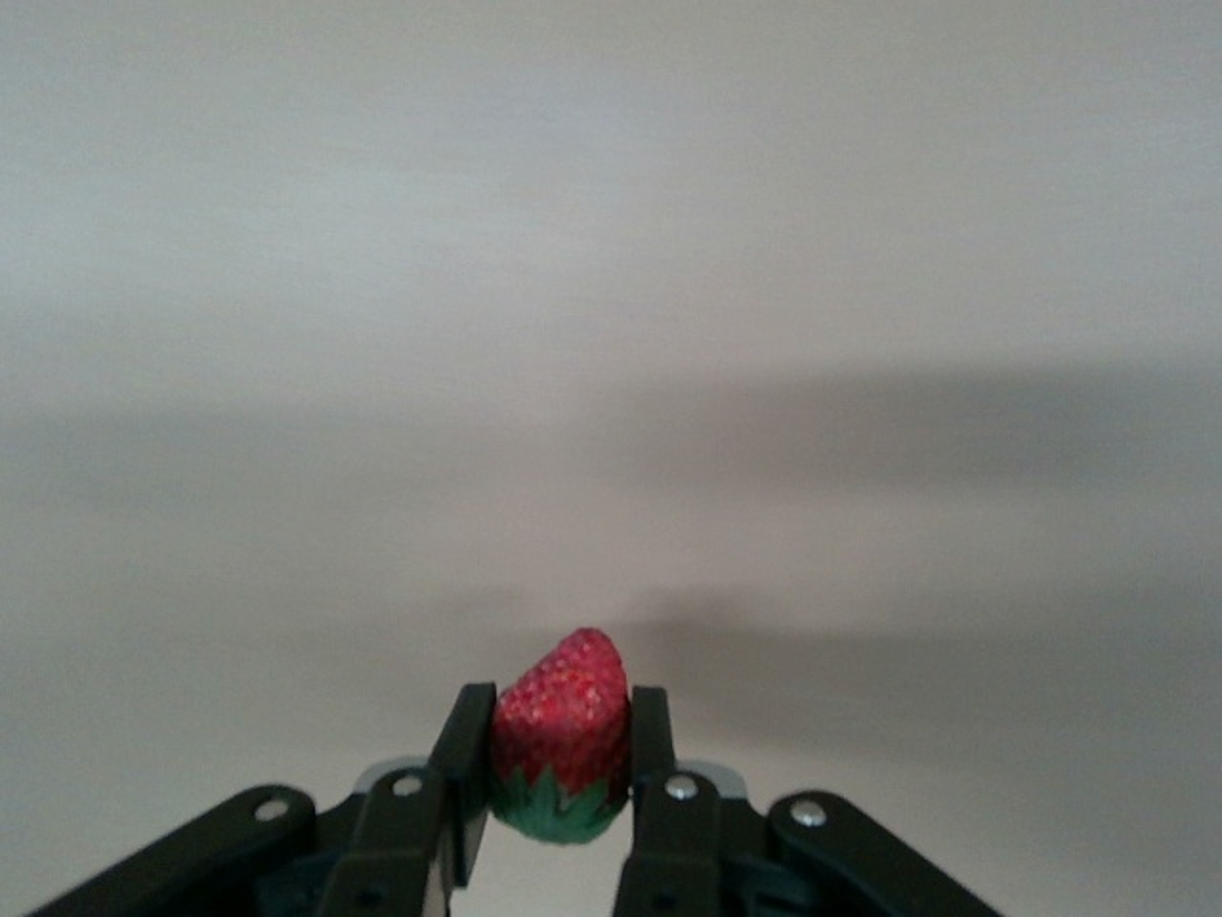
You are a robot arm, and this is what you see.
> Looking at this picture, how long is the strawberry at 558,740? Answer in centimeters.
3.7 centimetres
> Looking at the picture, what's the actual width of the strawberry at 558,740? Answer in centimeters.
2.6 centimetres
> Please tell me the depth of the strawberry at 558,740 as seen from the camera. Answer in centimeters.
13.2 centimetres
